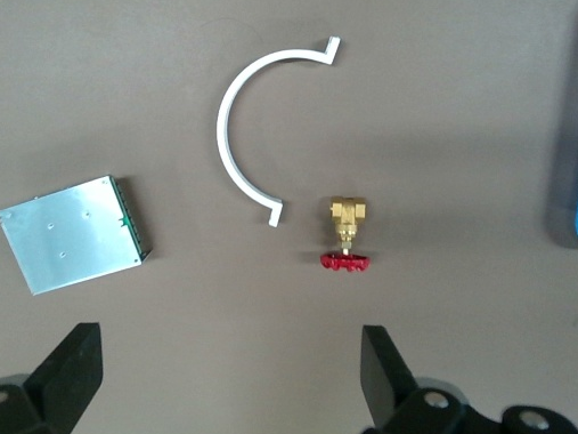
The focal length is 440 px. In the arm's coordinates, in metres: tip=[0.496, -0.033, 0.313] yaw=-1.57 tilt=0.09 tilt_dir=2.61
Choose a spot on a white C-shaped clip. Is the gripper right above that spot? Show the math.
White C-shaped clip: pixel (274, 205)
Going straight down, the gripper lands at: (262, 195)
Gap right in the image: about 0.012 m
Gap up in the image: about -0.010 m
Image right, in the arm's axes = (cos(yaw), sin(yaw)) = (cos(-1.57), sin(-1.57)) = (0.001, -1.000)
Image up, in the arm's axes = (-sin(yaw), cos(yaw)) = (1.000, 0.001)
Move = gap right * image right + gap up * image up = 0.012 * (0.001, -1.000) + (-0.010) * (1.000, 0.001) = (-0.010, -0.012) m
New position = tip + move = (0.496, -0.033) + (-0.010, -0.012) = (0.486, -0.045) m
Length of the move = sqrt((-0.010)^2 + (-0.012)^2) = 0.016 m
Lined up (within 0.02 m)? 0.016 < 0.02, so yes
